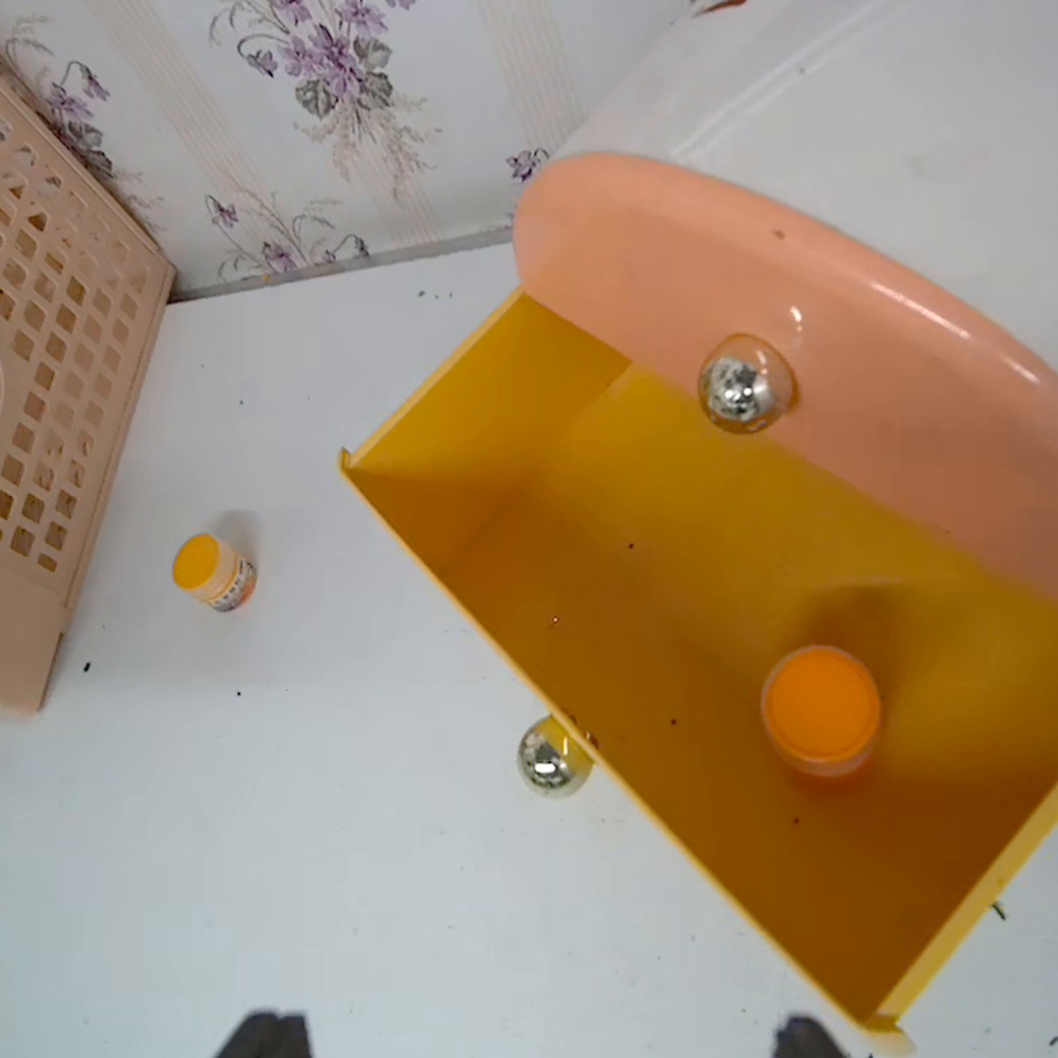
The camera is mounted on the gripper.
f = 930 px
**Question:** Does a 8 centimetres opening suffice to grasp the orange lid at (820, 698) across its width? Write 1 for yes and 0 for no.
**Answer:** 1

